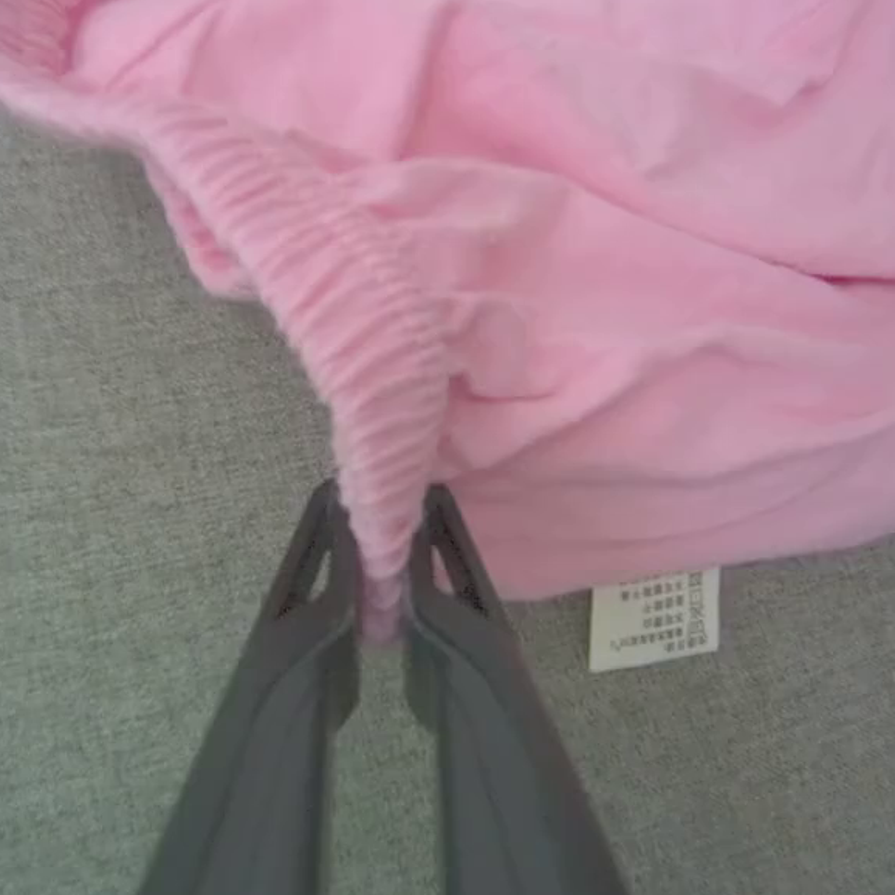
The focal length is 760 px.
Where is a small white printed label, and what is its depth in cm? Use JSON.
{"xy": [654, 618], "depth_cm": 14.2}
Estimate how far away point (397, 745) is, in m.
0.126
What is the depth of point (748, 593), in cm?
14.8
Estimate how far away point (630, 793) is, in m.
0.132
